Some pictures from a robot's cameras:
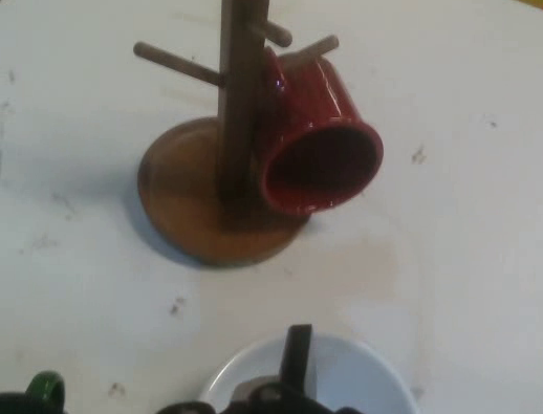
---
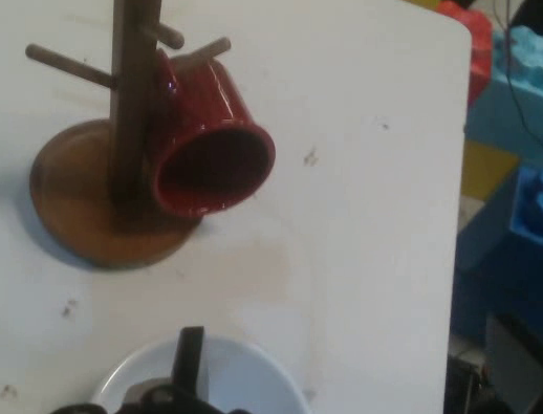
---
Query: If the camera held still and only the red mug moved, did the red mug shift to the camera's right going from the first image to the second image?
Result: No
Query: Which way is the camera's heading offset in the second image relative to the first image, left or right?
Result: Right
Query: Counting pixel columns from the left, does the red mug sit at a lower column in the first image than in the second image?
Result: No
